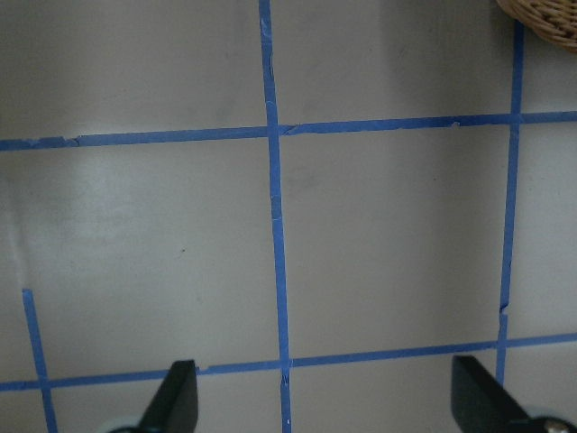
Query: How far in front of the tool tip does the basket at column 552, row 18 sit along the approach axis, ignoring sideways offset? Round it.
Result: 18 cm
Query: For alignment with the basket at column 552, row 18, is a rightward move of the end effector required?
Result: yes
